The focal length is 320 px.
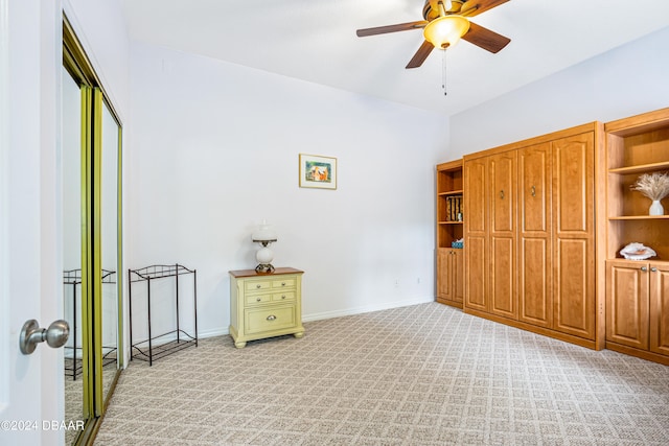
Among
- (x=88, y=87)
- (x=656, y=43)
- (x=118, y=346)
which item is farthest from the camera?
(x=656, y=43)

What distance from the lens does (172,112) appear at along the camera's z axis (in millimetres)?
3301

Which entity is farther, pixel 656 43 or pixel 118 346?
pixel 656 43

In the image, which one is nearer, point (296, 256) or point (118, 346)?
point (118, 346)

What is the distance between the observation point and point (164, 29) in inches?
119

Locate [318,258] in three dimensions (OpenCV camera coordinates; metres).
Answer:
(-0.21, 0.46, 4.11)

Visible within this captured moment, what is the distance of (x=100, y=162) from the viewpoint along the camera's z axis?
2.04 meters

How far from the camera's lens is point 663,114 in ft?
8.93

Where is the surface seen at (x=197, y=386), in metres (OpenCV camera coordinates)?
(-1.03, 1.23, 2.39)

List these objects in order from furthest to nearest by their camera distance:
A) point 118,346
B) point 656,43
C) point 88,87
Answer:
point 656,43 > point 118,346 > point 88,87

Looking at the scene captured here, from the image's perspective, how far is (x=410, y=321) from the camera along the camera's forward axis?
401cm

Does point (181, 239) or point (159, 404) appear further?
point (181, 239)

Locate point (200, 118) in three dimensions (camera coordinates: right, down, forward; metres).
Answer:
(-1.44, -1.12, 3.43)

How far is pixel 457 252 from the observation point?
4.63 metres

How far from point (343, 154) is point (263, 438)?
10.9ft

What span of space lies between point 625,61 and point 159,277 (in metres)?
5.05

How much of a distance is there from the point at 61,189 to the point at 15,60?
2.00 feet

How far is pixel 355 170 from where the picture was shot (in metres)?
4.40

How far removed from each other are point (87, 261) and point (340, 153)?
10.2 ft

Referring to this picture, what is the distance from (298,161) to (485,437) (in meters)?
3.21

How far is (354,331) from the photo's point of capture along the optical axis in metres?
3.63

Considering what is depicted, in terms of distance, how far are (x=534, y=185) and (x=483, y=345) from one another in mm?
1821

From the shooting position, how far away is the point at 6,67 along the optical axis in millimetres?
614
